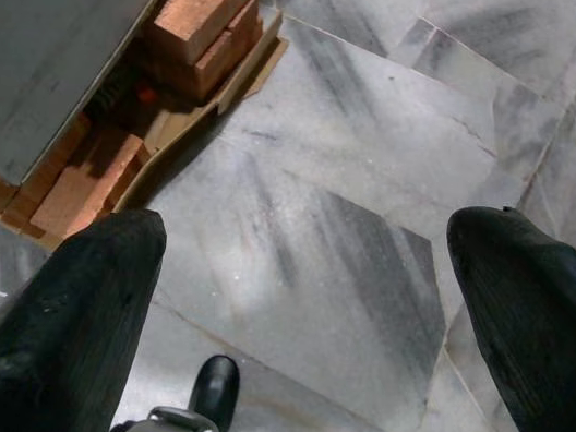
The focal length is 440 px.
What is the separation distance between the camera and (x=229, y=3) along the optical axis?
0.67 metres

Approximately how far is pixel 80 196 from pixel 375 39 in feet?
2.07

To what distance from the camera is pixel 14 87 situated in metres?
0.44

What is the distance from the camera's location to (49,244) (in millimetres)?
690

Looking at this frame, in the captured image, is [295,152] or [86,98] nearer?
[86,98]

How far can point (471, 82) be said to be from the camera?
34.30 inches

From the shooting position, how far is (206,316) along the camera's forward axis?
27.59 inches

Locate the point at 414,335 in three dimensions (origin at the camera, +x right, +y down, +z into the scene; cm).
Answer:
(19.9, 18.9, 72.0)

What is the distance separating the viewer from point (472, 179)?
81.1 cm

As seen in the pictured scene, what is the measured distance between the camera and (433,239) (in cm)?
77.0

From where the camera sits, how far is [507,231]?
0.269ft

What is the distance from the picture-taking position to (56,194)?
664mm

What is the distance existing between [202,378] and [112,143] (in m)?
0.39

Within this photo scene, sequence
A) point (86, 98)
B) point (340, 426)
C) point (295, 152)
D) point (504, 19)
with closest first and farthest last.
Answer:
point (86, 98)
point (340, 426)
point (295, 152)
point (504, 19)

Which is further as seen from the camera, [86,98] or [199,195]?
[199,195]

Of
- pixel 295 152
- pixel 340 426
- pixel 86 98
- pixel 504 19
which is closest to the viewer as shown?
pixel 86 98

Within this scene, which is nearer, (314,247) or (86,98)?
(86,98)

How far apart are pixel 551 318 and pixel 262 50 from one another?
817 mm

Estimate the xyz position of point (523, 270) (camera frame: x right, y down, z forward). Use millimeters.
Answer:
(38, 9, 74)

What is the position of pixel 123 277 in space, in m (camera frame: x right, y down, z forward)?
(-0.028, 0.010, 0.075)

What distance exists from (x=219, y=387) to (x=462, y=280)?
621mm

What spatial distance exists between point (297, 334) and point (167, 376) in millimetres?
205

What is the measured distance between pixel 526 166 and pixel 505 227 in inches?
33.51
